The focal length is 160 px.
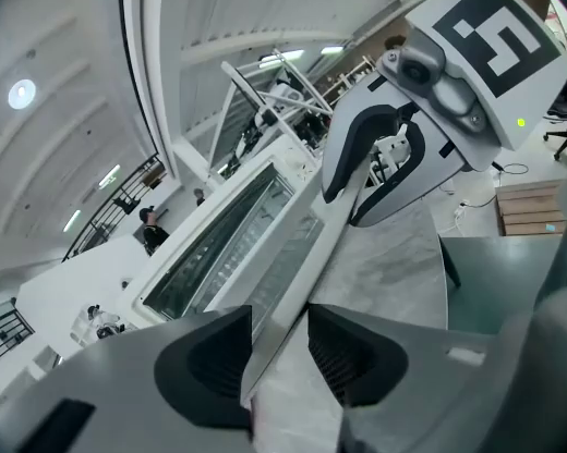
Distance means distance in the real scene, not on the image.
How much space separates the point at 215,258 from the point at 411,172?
0.882 ft

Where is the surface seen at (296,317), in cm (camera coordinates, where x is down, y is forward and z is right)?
(5.8, 9.8, 0.8)

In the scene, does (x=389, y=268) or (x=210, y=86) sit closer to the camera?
(x=389, y=268)

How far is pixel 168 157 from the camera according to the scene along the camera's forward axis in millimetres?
3024

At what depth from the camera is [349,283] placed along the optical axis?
10.96 inches

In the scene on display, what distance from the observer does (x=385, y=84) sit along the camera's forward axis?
0.280ft

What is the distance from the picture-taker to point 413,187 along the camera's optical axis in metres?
0.10

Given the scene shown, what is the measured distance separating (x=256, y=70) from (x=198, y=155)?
6.621 feet

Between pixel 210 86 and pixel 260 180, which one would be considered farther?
pixel 210 86

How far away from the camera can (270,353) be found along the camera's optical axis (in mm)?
87

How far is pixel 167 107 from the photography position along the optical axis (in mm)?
1455

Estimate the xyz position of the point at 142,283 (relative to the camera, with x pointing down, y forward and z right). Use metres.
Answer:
(0.075, 0.169, -0.182)

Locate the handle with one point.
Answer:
(313,270)

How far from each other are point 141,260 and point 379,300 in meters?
3.93

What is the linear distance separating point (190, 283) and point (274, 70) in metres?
1.65

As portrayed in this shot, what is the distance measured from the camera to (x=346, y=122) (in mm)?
115

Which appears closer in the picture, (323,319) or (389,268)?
(323,319)

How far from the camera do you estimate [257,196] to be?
304mm
